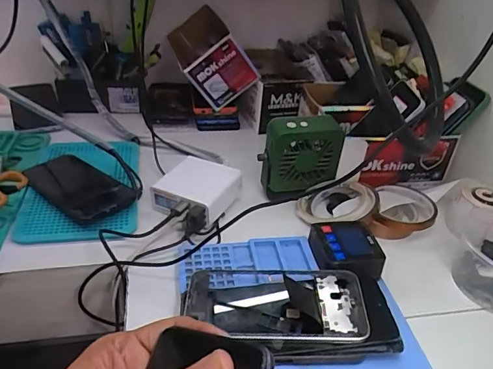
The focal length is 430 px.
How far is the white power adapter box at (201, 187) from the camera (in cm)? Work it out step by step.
Endpoints: (160, 178), (233, 202)
Actual span ≈ 10.0 cm
Apparent span = √((233 - 160)² + (202 - 178)²) = 77 px
Distance = focal length × actual span / apparent span = 430 × 10.0 / 77 = 55.8 cm
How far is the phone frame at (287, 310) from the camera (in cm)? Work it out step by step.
Endpoints: (181, 305), (366, 308)
Actual span ≈ 17.5 cm
Apparent span = √((366 - 181)² + (308 - 305)²) = 185 px
Distance = focal length × actual span / apparent span = 430 × 17.5 / 185 = 40.7 cm
